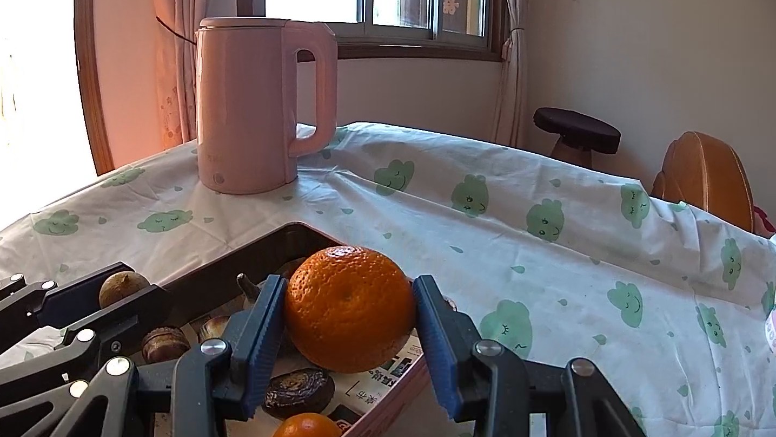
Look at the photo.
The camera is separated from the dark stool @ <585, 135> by 149.2 centimetres.
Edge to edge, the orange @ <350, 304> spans 4.3 centimetres.
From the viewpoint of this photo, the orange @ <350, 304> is 9.8 centimetres away.
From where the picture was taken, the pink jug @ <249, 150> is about 37.9 centimetres away.
